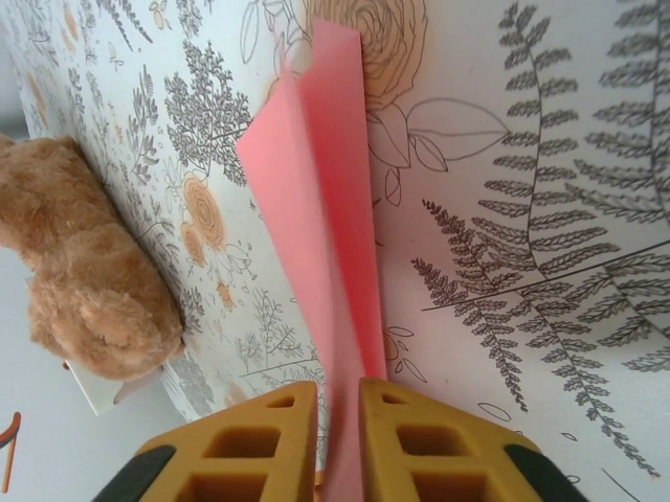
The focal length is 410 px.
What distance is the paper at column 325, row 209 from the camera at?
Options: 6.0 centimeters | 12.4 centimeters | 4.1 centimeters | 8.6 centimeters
12.4 centimeters
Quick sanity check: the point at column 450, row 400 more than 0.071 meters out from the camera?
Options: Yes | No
Yes
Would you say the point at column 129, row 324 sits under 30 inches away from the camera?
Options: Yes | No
Yes
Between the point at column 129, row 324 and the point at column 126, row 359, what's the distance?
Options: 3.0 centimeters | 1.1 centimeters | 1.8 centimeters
3.0 centimeters
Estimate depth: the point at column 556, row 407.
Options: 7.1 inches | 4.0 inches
4.0 inches
